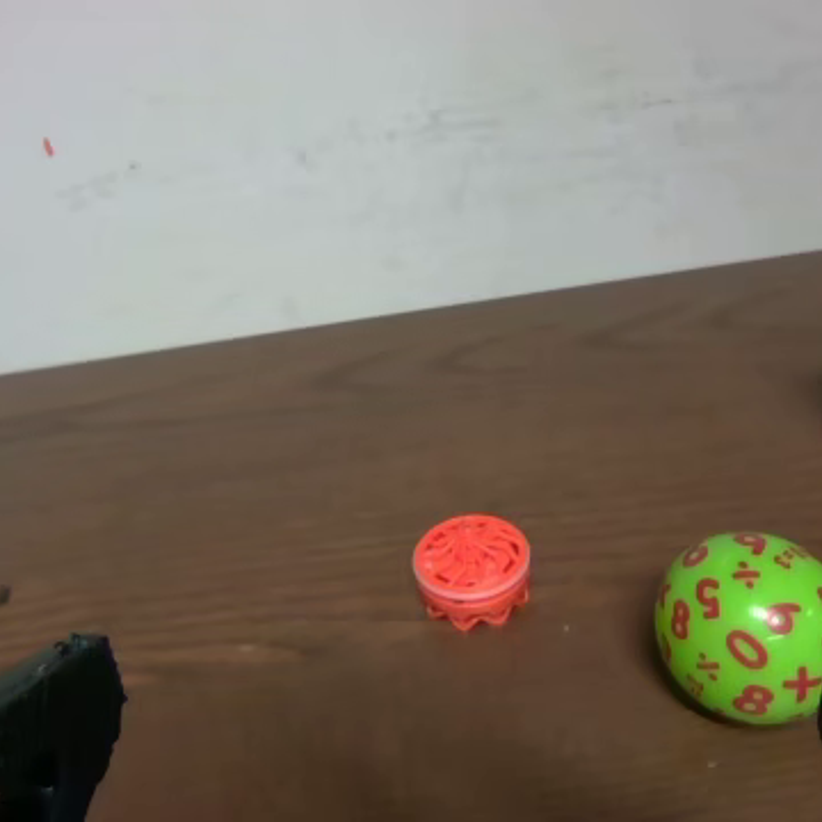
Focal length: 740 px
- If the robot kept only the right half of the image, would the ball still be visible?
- yes
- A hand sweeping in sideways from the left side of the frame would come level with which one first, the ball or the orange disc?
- the orange disc
